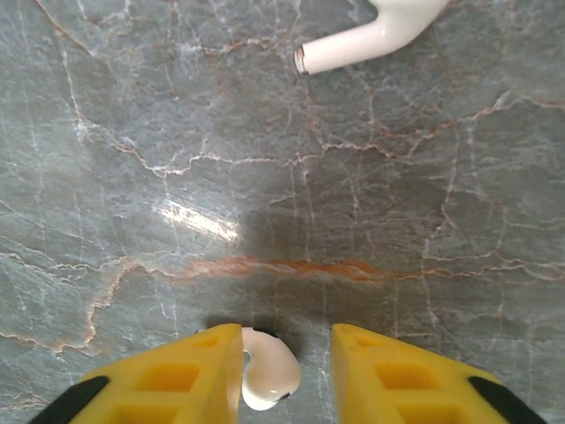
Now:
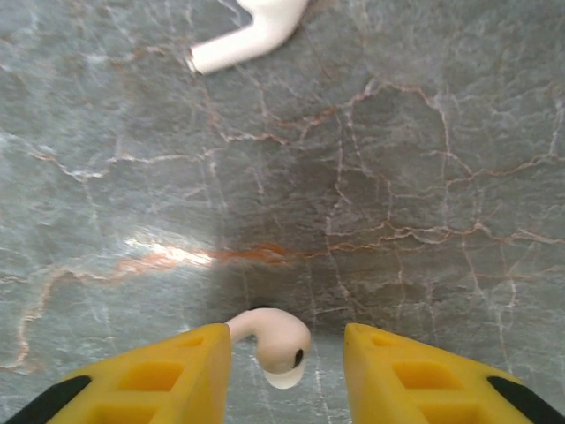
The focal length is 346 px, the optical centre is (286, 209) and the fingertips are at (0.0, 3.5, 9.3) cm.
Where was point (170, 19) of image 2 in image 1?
[276, 9]
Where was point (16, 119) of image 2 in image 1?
[99, 108]
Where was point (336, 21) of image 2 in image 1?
[474, 21]
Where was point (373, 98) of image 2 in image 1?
[504, 113]
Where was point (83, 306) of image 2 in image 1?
[152, 301]
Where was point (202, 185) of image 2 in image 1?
[291, 192]
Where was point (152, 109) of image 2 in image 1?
[244, 108]
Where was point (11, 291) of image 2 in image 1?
[82, 277]
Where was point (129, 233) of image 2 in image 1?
[206, 234]
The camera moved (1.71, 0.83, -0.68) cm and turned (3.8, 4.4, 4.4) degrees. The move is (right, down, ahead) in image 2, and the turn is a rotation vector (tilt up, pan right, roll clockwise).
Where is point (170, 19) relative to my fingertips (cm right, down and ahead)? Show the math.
In image 1: (276, 9)
Lens distortion: small
Without the rotation = (276, 9) rotated by (-3.8, -4.4, -4.4) degrees = (236, 40)
Parallax in x = 236 - 170 = 66 px
Pixels from centre = 236 - 286 = -50 px
Depth = (focal length * move right - pixels from centre * move ahead) / parallax = (346 * 1.71 - (-50) * (-0.68)) / 66 = (591.66 - 34) / 66 = 557.66 / 66 = 8.4 cm
Right of the camera = (x - centre x) * depth / focal length = (170 - 286) * 8.4 / 346 = -2.8 cm
Down from the camera = (y - centre y) * depth / focal length = (19 - 209) * 8.4 / 346 = -4.6 cm
From the fingertips = (right, down, depth) - fingertips = (-2.8, -4.6, 8.4) - (0.0, 3.5, 9.3) = (-2.8, -8.1, -0.9) cm
Is that point where the fingertips would close? no
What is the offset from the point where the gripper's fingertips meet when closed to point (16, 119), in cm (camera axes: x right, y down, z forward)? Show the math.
In image 1: (99, 108)
Lens distortion: small
Without the rotation = (99, 108) rotated by (-3.8, -4.4, -4.4) degrees = (60, 144)
Parallax in x = 60 - 16 = 44 px
Pixels from centre = 60 - 286 = -226 px
Depth = (focal length * move right - pixels from centre * move ahead) / parallax = (346 * 1.71 - (-226) * (-0.68)) / 44 = (591.66 - 153.68) / 44 = 437.98 / 44 = 10.0 cm
Right of the camera = (x - centre x) * depth / focal length = (16 - 286) * 10.0 / 346 = -7.8 cm
Down from the camera = (y - centre y) * depth / focal length = (119 - 209) * 10.0 / 346 = -2.6 cm
From the fingertips = (right, down, depth) - fingertips = (-7.8, -2.6, 10.0) - (0.0, 3.5, 9.3) = (-7.8, -6.1, 0.7) cm
Is that point where the fingertips would close? no
